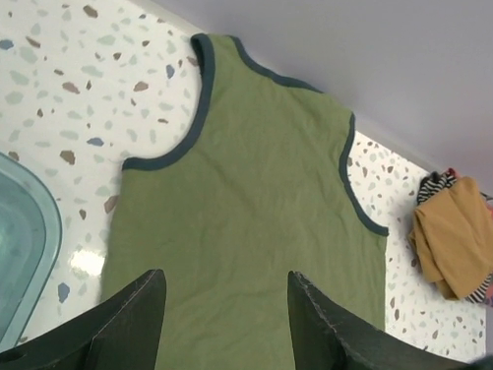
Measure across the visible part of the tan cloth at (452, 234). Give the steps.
True size ≈ 19.3 cm
Opposite edges: (432, 196), (479, 284)
Apparent size = √((479 − 432)² + (284 − 196)²) = 100 px
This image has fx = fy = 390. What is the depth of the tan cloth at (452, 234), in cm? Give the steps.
Distance = focal length × true size / apparent size = 390 × 19.3 / 100 = 75.3 cm
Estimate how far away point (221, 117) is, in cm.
57.5
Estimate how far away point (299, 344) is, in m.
0.12
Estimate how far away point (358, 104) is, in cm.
70.4
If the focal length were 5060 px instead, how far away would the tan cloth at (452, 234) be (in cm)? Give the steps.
Distance = focal length × true size / apparent size = 5060 × 19.3 / 100 = 976.6 cm
